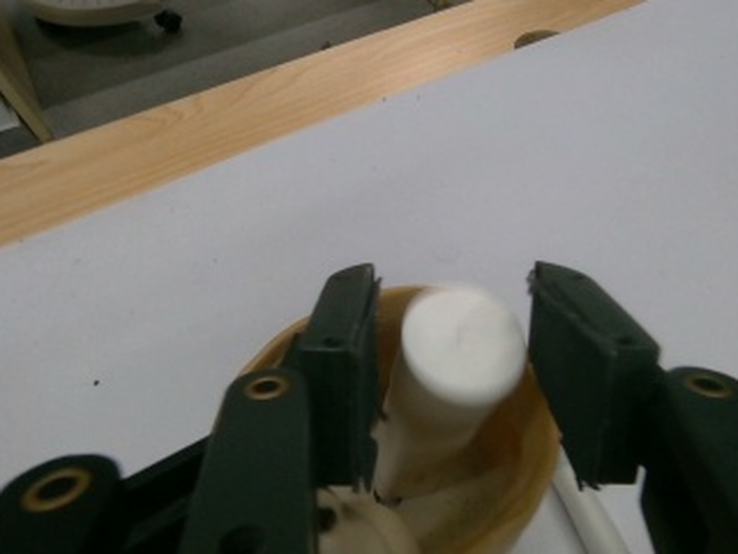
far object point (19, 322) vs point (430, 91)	point (430, 91)
